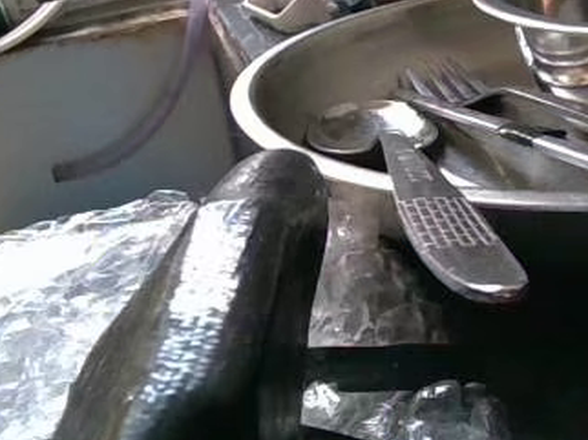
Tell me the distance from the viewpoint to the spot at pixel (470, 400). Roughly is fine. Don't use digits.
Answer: Twelve centimetres
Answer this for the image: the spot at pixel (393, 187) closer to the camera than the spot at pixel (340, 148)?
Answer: Yes
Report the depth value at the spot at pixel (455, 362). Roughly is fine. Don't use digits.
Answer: Twelve centimetres
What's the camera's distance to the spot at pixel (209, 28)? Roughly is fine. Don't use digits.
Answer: Fifty-two centimetres
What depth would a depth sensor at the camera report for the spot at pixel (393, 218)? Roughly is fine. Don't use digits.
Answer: Fourteen centimetres
